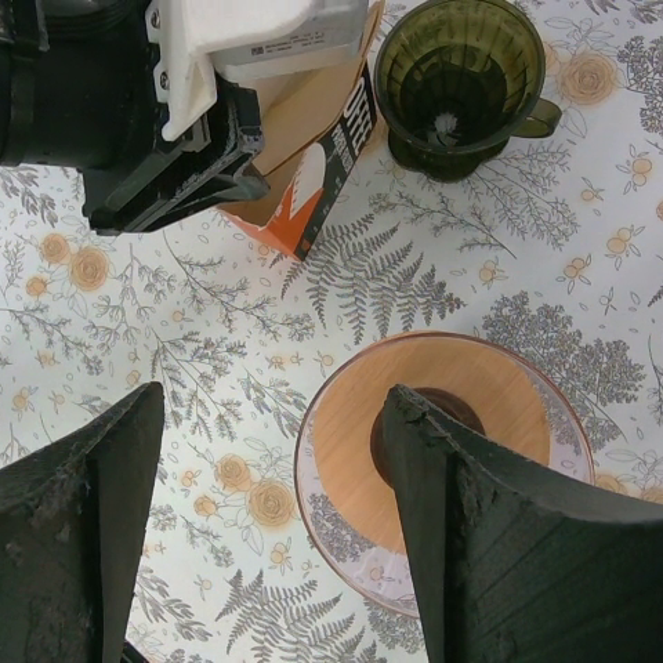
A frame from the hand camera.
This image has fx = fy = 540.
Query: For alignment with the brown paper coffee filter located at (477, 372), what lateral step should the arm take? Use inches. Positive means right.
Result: +4.1
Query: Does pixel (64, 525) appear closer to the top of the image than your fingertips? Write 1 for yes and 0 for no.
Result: 0
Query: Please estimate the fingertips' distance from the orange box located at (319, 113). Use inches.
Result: 8.2
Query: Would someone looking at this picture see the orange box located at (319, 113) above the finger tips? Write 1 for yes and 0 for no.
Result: 1
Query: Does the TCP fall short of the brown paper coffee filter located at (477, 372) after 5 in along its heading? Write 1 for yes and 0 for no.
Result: 0
